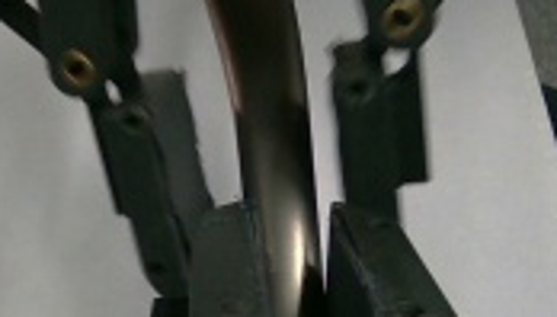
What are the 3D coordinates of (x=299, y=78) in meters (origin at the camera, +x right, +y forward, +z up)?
(0.003, 0.106, 0.012)

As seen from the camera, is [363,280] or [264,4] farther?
[264,4]

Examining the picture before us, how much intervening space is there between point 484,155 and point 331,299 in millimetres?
120

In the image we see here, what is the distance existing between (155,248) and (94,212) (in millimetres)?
73

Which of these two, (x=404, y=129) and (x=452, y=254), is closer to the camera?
(x=404, y=129)

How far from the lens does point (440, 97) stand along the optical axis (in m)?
0.21

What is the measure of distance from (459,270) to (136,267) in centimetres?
8.2

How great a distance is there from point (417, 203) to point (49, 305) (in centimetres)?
9.9

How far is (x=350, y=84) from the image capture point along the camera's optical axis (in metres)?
0.10

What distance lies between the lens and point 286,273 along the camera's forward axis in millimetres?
94

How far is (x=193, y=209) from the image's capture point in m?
0.12

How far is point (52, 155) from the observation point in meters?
0.19

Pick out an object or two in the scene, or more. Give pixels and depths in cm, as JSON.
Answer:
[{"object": "dark glossy curved utensil", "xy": [257, 43], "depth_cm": 10.4}]

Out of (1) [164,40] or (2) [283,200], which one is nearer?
(2) [283,200]

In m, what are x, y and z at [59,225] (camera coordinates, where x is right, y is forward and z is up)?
(-0.057, 0.177, -0.018)

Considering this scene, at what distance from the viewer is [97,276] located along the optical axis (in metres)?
0.17

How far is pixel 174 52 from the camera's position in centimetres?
21.4

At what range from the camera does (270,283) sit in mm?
94
